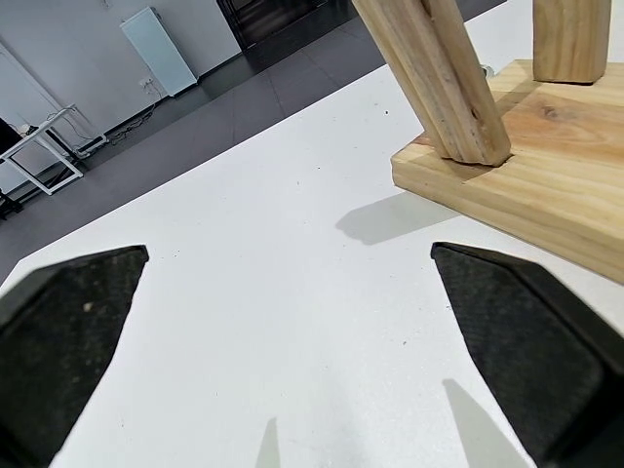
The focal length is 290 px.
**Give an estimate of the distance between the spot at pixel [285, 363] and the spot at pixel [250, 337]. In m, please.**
0.040 m

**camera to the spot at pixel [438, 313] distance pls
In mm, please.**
160 mm

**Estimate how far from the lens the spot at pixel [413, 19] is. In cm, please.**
13.9 cm

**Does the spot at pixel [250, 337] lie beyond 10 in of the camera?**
no

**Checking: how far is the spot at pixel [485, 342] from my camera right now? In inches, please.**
2.8 in

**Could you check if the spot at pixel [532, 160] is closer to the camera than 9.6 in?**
yes

